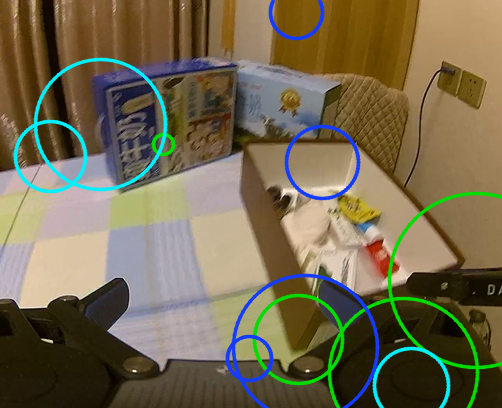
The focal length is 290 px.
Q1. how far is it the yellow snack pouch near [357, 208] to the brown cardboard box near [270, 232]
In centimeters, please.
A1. Roughly 22.8 centimetres

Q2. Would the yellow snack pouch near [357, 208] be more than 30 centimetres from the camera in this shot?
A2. Yep

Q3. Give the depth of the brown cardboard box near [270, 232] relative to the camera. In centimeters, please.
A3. Roughly 39.6 centimetres

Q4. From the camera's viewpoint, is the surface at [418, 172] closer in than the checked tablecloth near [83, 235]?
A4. Nope

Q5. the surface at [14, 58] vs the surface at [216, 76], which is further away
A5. The surface at [14, 58]

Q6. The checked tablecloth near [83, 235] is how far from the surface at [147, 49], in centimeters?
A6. Roughly 122.7 centimetres

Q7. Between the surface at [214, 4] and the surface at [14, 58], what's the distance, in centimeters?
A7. Roughly 105.2 centimetres

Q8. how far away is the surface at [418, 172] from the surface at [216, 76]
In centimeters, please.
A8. Roughly 74.2 centimetres

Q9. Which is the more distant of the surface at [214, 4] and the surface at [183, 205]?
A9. The surface at [214, 4]

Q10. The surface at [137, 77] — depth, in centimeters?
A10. Roughly 44.1 centimetres

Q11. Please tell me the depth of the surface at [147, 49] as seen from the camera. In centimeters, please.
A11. Roughly 129.1 centimetres

